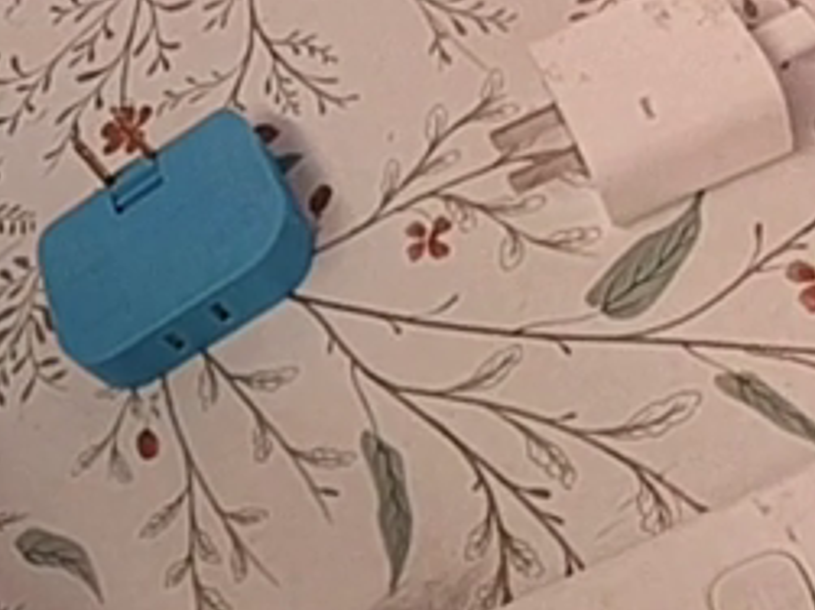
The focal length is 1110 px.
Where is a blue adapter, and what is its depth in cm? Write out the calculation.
Position in the image: (176, 251)
Edges: (52, 330), (288, 181)
Apparent size = √((288 - 52)² + (330 - 181)²) = 279 px
Actual size ≈ 6.7 cm
Distance from the camera = focal length · actual size / apparent size = 1110 · 6.7 / 279 = 26.7 cm
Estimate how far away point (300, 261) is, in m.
0.251
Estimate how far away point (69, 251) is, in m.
0.273
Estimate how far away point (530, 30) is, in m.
0.251
